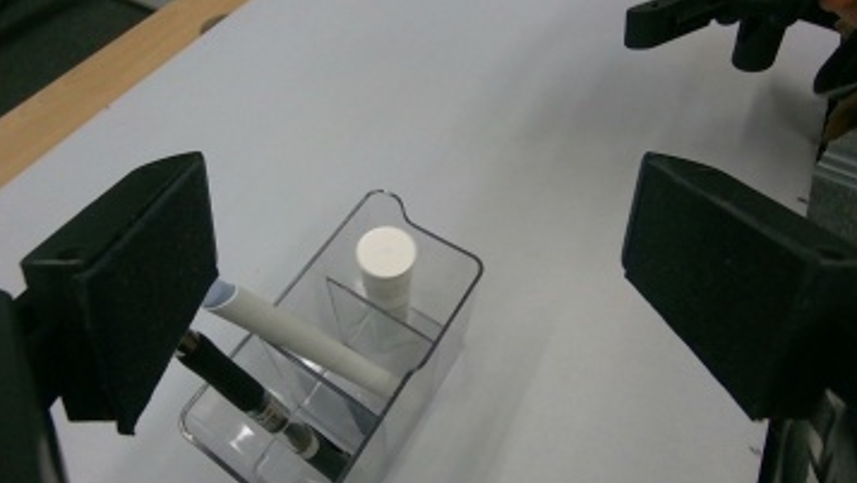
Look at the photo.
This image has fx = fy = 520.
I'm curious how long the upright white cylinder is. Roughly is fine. 0.04 metres
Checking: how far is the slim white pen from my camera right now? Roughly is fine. 0.20 metres
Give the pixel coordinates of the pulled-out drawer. I can't see the pulled-out drawer here.
